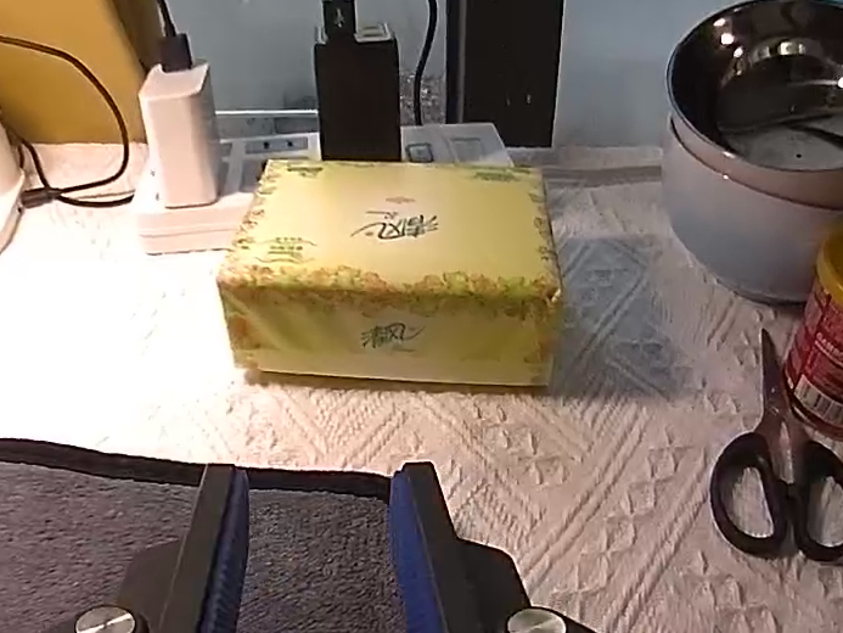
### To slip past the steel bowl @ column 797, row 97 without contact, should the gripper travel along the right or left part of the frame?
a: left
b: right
a

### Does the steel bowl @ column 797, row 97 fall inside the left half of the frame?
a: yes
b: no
b

